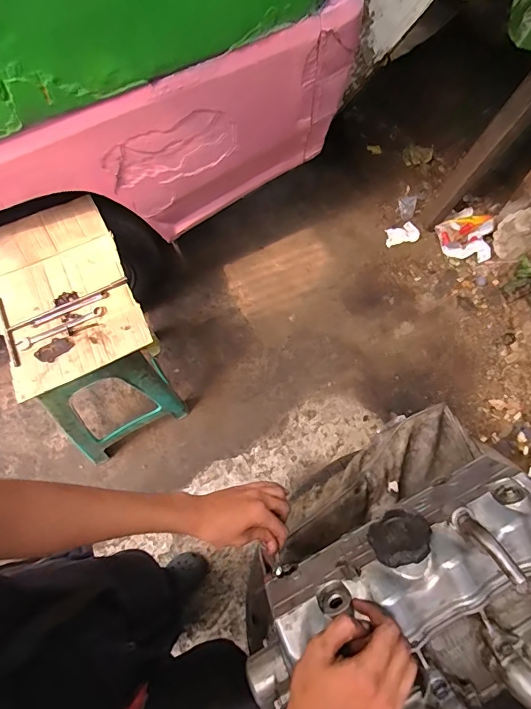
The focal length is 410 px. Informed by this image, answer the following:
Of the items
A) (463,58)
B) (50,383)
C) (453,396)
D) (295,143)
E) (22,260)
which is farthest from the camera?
(463,58)

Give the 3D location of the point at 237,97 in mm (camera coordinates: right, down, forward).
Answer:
(-61, -561, 874)

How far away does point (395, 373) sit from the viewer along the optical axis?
4.567 ft

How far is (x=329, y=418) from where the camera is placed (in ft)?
4.374

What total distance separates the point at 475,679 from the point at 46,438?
1.244 metres

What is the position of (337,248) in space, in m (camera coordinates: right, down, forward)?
(0.269, -0.400, 1.552)

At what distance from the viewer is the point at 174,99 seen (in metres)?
0.815

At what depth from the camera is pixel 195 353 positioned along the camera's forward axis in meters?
1.412

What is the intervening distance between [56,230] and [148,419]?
571 millimetres

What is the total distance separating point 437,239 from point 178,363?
41.93 inches

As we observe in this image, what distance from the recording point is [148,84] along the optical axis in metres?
0.771

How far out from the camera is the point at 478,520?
1.465ft

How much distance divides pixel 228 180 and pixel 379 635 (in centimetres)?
102.7

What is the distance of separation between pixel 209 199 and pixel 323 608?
39.30 inches

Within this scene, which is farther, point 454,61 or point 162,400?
point 454,61

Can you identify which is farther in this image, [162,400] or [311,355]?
[311,355]

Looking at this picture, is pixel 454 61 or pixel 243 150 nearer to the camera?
pixel 243 150

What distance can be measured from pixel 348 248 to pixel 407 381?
1.764 ft

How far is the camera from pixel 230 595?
1.167 metres

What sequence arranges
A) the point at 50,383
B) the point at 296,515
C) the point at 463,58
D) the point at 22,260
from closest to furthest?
the point at 296,515 < the point at 50,383 < the point at 22,260 < the point at 463,58

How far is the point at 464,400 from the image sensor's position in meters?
1.324

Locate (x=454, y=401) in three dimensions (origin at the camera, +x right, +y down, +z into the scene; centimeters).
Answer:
(58.8, 14.5, 132.8)

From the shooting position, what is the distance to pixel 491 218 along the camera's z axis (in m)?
1.481
